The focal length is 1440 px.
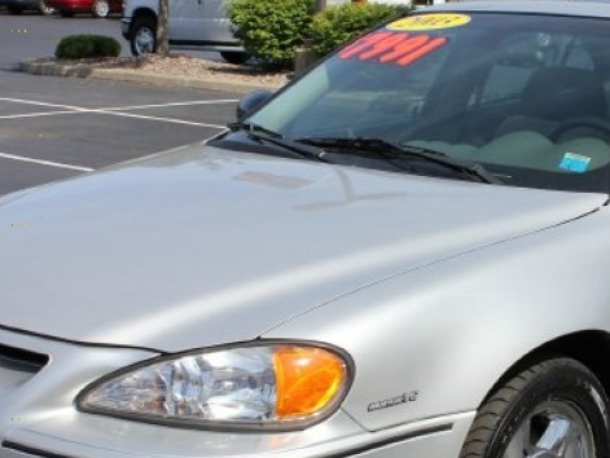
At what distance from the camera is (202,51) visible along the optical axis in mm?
24133

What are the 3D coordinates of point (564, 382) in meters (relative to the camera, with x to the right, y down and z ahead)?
(0.65, 0.39, 3.57)

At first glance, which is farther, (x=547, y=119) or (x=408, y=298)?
(x=547, y=119)

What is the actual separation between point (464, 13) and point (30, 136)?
944 centimetres

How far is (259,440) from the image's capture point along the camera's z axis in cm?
306

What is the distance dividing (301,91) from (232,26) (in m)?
17.5

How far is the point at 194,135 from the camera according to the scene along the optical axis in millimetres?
14572

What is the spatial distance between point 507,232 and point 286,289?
26.9 inches

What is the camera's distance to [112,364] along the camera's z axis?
3158 millimetres

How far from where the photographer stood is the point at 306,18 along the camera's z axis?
2085cm

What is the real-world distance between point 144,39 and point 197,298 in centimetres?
2100

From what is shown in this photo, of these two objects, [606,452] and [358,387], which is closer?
[358,387]

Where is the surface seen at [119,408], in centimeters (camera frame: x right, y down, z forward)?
(-40, 39, 313)

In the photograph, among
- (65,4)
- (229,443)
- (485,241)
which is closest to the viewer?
(229,443)

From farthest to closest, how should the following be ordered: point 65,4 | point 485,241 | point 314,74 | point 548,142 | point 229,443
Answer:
point 65,4, point 314,74, point 548,142, point 485,241, point 229,443

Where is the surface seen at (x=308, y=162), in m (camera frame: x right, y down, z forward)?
(0.01, -0.20, 4.40)

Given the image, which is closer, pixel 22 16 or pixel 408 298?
pixel 408 298

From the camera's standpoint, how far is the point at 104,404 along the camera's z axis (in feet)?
10.3

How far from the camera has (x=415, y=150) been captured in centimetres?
434

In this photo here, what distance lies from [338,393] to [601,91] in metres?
1.70

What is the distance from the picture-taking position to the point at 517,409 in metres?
3.43

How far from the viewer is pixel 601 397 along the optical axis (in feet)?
12.2

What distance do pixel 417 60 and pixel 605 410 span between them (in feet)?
5.15
